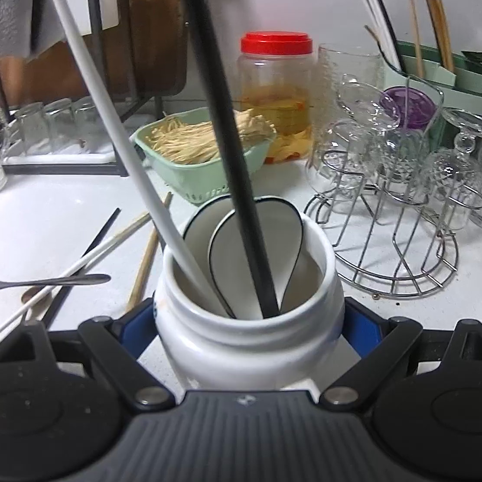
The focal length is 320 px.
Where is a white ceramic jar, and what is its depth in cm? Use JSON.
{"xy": [210, 350], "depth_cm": 8.9}
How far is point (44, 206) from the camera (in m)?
0.358
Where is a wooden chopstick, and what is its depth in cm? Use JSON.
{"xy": [415, 19], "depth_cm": 30.5}
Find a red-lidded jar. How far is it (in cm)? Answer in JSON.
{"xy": [275, 62], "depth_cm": 34.8}
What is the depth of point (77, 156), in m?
0.404
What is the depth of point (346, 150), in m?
0.276
